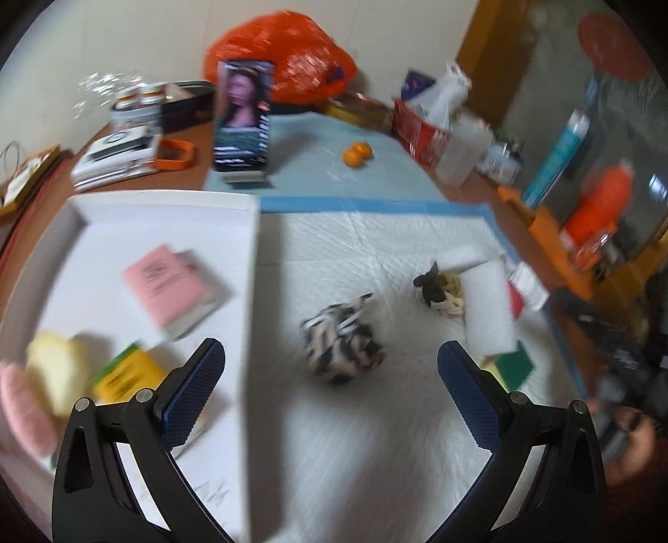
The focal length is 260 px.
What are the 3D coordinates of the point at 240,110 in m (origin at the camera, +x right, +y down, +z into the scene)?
(-0.116, -0.208, 0.268)

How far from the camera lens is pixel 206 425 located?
138 mm

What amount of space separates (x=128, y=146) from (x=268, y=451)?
1.304ft

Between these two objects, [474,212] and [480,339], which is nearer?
[480,339]

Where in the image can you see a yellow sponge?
(54, 368)

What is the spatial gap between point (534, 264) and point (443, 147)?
0.299 metres

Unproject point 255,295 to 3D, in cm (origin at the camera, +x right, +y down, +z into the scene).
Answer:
(-6.5, 2.0, 21.5)

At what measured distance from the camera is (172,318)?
154 mm

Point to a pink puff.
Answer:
[21, 407]

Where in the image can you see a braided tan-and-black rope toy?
(443, 292)

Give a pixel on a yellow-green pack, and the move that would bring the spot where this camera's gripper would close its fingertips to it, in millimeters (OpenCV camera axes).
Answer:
[125, 378], offset (-132, 33, -15)

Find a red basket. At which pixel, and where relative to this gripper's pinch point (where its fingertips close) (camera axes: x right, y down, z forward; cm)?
[422, 133], offset (19.0, -32.3, 32.4)

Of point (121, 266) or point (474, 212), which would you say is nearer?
point (121, 266)

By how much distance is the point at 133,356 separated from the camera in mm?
128

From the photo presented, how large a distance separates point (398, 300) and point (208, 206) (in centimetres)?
21.2

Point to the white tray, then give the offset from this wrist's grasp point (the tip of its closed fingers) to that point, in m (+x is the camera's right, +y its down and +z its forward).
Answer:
(166, 203), offset (-0.169, -0.107, 0.090)

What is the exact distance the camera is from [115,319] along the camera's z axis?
0.159 m

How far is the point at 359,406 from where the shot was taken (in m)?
0.176

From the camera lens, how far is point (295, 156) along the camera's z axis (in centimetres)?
38.5

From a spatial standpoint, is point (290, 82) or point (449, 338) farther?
point (290, 82)

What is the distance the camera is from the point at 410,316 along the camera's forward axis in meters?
0.240

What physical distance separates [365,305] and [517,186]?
2.488 feet

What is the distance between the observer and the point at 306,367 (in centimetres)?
18.6
